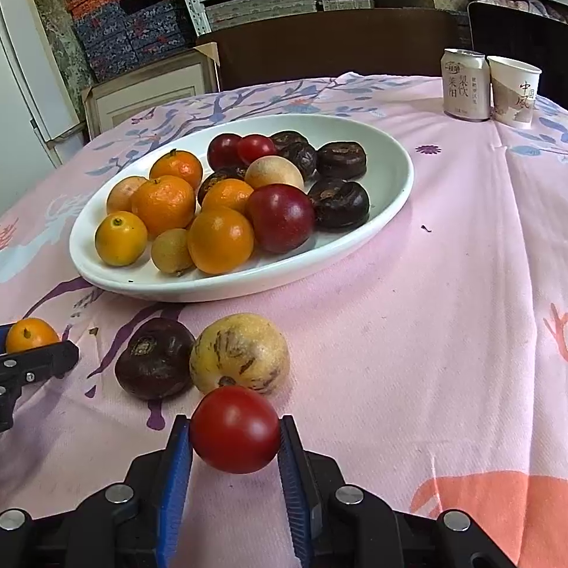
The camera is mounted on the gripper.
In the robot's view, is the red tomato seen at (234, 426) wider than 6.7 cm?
no

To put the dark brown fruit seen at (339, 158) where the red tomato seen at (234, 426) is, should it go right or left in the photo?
left

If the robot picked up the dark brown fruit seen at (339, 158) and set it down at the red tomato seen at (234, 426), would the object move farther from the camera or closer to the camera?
closer

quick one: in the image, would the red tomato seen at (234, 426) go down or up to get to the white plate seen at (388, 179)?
up

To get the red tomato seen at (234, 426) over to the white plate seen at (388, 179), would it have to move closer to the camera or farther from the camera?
farther

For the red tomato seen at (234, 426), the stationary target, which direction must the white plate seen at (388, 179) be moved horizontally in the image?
left

